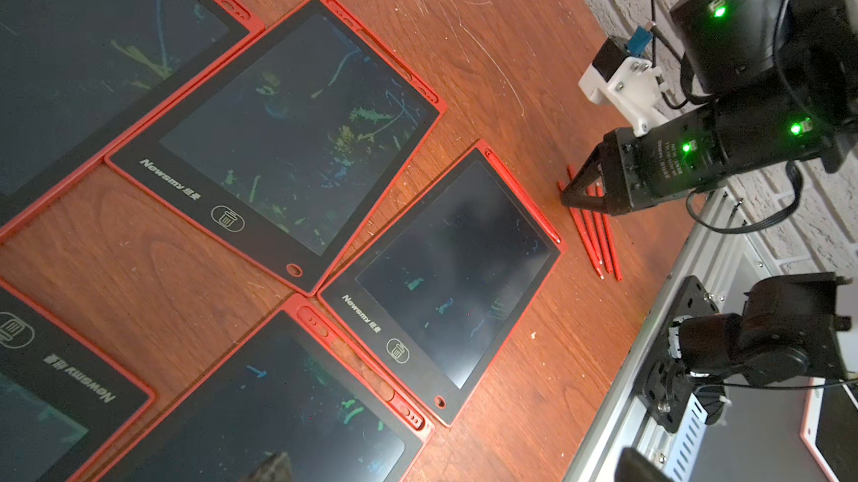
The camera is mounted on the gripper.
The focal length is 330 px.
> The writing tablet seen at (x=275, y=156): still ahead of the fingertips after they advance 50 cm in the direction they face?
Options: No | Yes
No
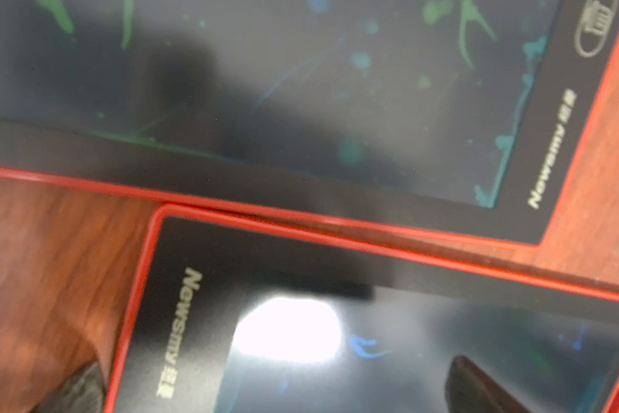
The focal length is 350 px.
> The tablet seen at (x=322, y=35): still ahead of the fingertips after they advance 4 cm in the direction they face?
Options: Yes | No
No
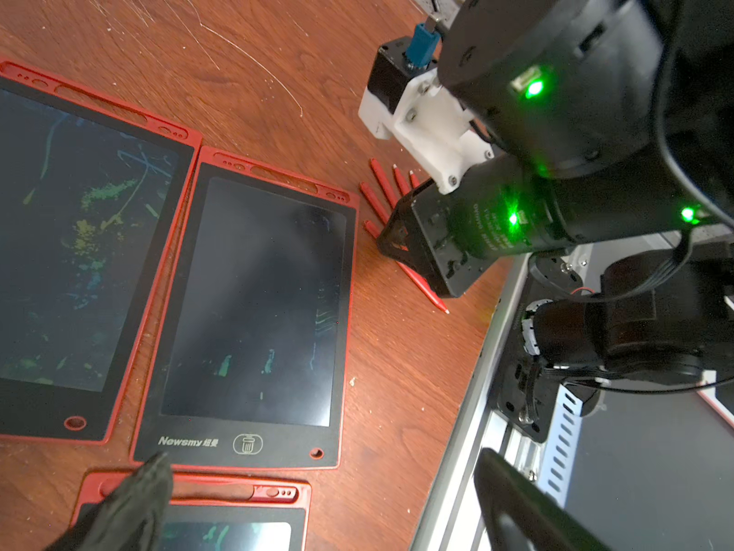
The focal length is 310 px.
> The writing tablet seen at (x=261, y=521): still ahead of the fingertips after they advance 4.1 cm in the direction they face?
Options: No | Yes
Yes
